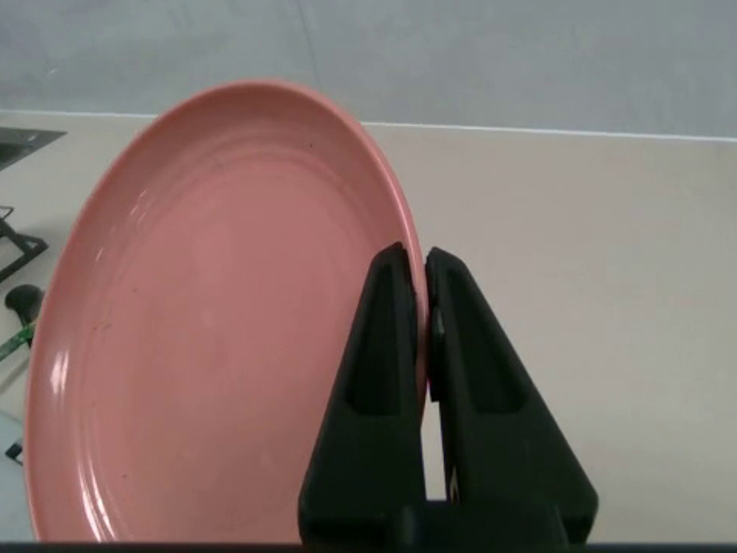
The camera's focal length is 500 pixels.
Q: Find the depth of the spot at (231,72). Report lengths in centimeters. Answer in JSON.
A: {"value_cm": 85}
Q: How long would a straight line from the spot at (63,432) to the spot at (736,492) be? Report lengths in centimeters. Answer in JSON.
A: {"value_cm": 35}
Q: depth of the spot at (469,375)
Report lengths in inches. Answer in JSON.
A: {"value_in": 3}
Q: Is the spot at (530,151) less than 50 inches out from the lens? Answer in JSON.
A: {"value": true}
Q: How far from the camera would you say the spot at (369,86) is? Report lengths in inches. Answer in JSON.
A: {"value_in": 29}
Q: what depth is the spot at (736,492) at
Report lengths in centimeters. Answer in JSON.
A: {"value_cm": 29}
